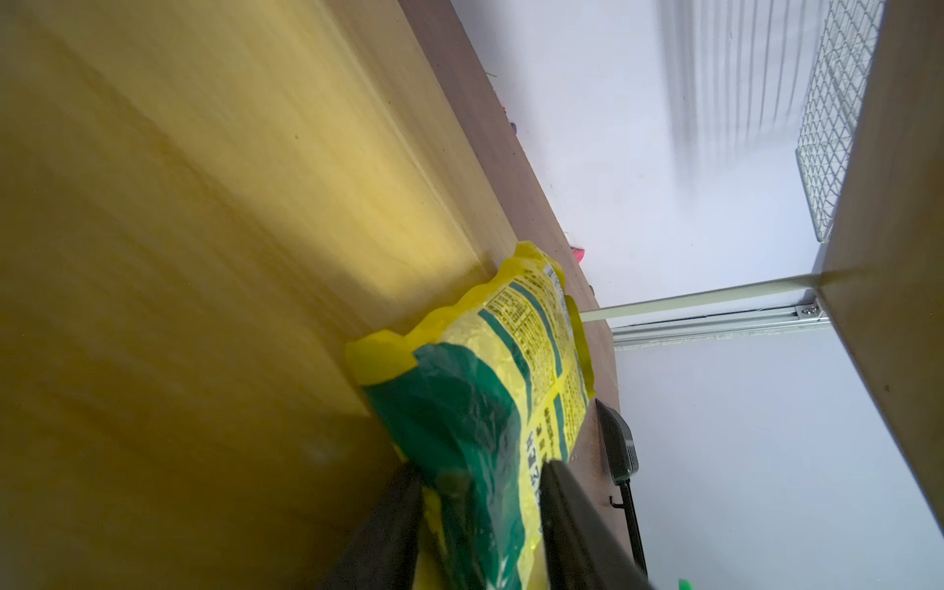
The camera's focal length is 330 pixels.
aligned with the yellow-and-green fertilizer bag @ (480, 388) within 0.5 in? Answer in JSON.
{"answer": false}
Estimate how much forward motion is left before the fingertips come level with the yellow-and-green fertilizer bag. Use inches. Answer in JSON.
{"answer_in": 0.3}
